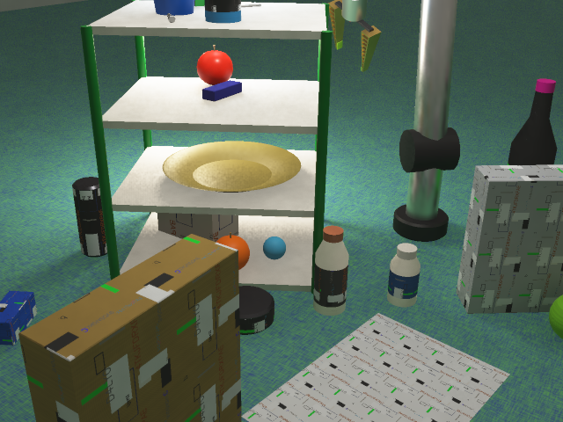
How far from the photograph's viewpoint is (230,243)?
1.033m

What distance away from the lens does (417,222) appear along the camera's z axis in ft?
3.872

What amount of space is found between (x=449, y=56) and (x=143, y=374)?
2.588ft

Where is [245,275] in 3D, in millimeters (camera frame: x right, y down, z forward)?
(-59, 106, 1050)

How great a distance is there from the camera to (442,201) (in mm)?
1350

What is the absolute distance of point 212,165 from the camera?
1119 millimetres

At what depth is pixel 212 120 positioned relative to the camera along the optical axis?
93.2 centimetres

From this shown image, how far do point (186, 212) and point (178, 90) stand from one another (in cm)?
22.7

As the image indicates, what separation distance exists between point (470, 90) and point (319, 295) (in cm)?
144.4

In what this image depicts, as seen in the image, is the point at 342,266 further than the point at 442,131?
No

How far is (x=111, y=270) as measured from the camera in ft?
3.353

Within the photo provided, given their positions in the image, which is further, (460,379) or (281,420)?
(460,379)

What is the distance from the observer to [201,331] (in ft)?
1.919

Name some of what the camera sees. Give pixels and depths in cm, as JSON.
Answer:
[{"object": "box", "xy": [16, 315], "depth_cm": 89.8}, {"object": "plate", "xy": [231, 166], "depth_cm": 111.6}]

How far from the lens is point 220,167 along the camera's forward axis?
111.2 cm

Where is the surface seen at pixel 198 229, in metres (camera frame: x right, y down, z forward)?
(-0.147, 0.032, 1.127)

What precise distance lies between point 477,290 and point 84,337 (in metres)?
0.654

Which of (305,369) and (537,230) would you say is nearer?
(305,369)
